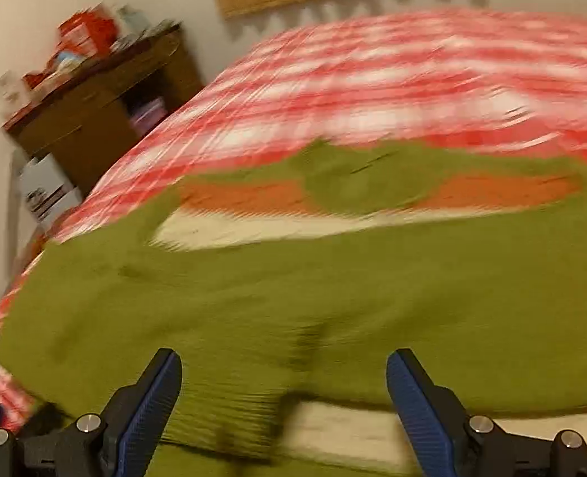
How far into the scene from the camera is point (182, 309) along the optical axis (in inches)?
7.73

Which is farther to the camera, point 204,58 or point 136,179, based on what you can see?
point 204,58

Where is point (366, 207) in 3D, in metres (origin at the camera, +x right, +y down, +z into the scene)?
(0.050, -0.022, 0.233)

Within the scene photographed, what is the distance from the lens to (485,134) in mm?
269

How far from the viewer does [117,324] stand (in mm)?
193

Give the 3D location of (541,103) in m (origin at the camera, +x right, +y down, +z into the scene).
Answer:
(0.279, -0.157, 0.288)

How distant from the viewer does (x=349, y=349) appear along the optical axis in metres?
0.151

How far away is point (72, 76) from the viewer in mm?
1127

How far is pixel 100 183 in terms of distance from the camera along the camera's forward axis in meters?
0.480

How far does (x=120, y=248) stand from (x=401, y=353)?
0.250 meters

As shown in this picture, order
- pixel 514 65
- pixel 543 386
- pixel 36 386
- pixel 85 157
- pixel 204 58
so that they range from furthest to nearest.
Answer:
pixel 204 58, pixel 85 157, pixel 514 65, pixel 36 386, pixel 543 386

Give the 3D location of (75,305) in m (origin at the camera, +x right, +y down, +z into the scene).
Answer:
(-0.158, 0.046, 0.209)

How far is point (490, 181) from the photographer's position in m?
0.218

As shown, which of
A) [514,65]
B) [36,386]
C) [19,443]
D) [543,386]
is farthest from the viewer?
[514,65]

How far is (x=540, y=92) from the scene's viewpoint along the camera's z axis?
30.6cm

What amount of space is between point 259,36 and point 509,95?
1.890 meters

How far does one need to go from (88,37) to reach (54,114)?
688 mm

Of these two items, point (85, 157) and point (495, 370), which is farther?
point (85, 157)

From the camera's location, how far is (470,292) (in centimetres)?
15.8

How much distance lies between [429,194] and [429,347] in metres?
0.120

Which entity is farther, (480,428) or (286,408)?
(286,408)

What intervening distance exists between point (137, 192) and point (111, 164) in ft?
4.083

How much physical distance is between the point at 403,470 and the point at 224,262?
6.62 inches
